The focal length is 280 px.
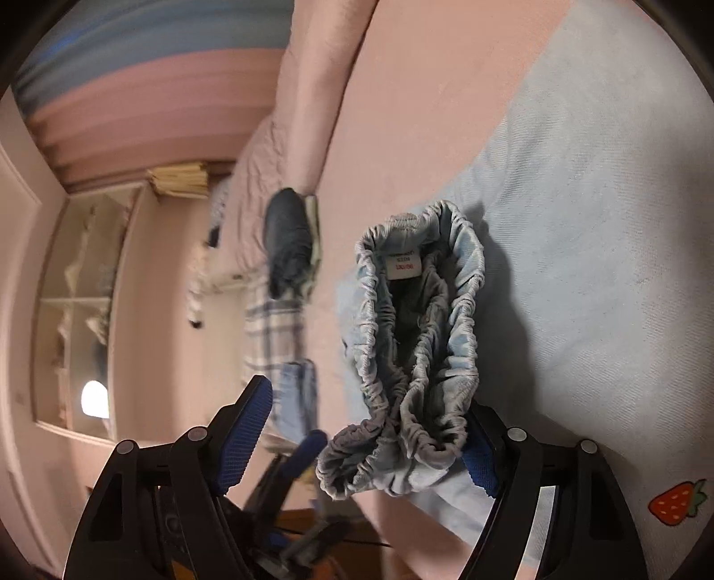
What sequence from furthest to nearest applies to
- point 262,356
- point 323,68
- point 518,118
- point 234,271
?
point 234,271 > point 262,356 > point 323,68 > point 518,118

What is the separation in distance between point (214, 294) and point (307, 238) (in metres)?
0.96

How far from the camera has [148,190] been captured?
1247 millimetres

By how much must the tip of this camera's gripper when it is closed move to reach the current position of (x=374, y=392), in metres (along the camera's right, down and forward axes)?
(0.006, -0.005, -0.035)

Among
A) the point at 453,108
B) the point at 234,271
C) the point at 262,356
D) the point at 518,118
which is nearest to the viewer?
the point at 518,118

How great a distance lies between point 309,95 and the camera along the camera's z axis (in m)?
0.39

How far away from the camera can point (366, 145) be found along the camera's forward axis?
271 mm

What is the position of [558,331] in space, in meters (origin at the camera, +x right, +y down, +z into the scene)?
(0.067, 0.010, 0.073)

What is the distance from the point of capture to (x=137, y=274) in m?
1.25

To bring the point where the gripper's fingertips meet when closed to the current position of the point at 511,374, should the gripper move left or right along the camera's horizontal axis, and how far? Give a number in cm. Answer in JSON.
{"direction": "right", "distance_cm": 6.1}

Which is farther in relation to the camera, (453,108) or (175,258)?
(175,258)

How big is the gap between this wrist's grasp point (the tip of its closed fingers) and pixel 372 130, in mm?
250

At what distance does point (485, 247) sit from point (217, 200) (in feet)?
5.31

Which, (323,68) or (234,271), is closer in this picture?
(323,68)

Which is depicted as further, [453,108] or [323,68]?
[323,68]

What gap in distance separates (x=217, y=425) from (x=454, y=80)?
0.654ft

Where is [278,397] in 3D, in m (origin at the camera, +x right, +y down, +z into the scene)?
(-0.229, 0.284, 0.771)

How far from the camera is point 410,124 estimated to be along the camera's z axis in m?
0.17

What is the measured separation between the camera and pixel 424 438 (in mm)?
79

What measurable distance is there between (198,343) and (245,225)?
2.540ft

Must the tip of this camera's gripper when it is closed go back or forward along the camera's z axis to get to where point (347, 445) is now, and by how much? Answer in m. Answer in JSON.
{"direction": "back", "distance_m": 0.040}

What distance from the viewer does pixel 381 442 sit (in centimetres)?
8.7

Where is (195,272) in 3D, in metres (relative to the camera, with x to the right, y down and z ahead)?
(-0.900, -0.169, 1.363)

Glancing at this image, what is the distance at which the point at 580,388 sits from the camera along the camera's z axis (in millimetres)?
62

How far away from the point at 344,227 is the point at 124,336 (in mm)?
1472

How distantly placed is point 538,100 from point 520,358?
0.10 meters

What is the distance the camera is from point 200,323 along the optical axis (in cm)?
134.3
